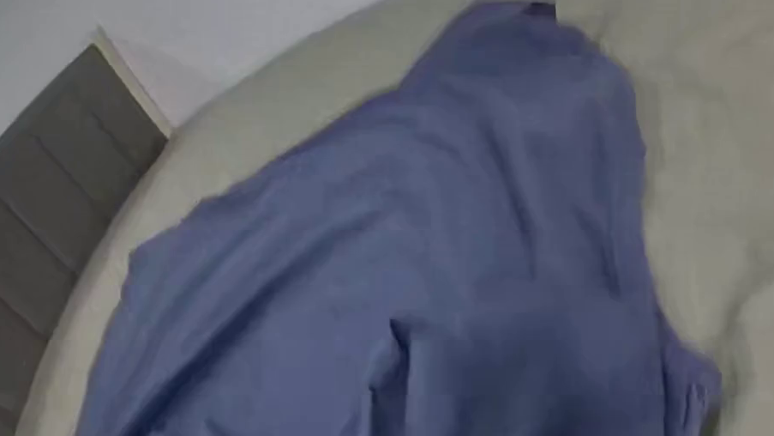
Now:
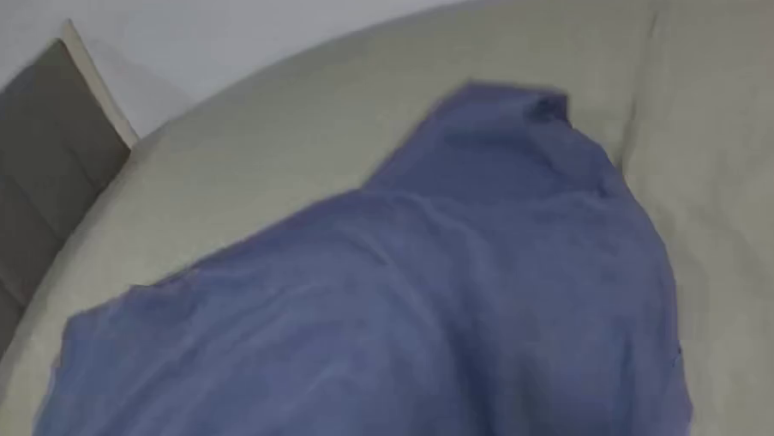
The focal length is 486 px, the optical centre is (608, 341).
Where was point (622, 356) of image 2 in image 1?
[594, 131]
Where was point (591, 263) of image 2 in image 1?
[572, 88]
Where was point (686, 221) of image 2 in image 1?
[645, 66]
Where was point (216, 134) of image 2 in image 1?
[255, 94]
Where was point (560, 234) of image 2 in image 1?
[549, 78]
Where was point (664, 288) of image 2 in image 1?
[624, 93]
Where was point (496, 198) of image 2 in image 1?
[502, 69]
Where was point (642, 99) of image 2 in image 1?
[614, 4]
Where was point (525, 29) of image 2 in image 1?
out of view
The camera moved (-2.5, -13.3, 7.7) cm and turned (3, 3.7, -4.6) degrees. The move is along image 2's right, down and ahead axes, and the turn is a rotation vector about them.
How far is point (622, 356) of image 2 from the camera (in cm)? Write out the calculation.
Match in image 1: (594, 131)
Lens distortion: too large to triangulate
Depth ≈ 23.5 cm
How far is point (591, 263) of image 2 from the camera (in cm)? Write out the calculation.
Match in image 1: (572, 88)
Lens distortion: too large to triangulate
Depth ≈ 26.6 cm
